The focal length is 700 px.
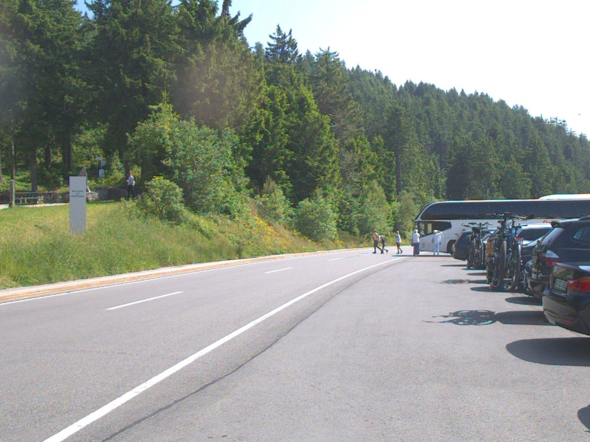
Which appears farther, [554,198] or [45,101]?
[45,101]

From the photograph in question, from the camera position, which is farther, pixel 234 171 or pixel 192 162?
pixel 234 171

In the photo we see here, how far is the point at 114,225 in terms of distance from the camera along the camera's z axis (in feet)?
108

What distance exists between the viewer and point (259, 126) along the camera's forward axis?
64.1 meters

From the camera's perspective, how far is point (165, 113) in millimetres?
46669

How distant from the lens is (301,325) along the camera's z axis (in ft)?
35.4

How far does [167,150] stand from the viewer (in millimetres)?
42512

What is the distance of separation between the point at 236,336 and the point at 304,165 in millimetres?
64437

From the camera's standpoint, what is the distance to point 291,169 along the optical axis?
7237 centimetres

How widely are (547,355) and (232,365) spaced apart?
3.66 m

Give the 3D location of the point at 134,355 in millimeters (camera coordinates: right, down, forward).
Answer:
(-1963, 1566, 8608)

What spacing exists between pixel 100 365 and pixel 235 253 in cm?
3454

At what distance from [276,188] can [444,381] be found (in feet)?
182

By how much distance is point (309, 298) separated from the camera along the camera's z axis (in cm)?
1492

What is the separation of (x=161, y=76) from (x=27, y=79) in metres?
14.2

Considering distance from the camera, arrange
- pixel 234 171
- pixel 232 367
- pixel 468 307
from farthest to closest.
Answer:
pixel 234 171, pixel 468 307, pixel 232 367

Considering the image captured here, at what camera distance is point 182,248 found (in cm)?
3553

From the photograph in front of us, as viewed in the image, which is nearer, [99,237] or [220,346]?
[220,346]

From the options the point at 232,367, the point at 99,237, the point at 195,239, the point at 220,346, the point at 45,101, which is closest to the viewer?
the point at 232,367

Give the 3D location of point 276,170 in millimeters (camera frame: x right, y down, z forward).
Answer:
(-1870, -4879, 70600)

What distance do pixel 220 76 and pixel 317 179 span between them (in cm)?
2052

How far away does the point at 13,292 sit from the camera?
18.4 metres

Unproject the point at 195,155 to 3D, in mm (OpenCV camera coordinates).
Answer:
(-6103, -3807, 42814)
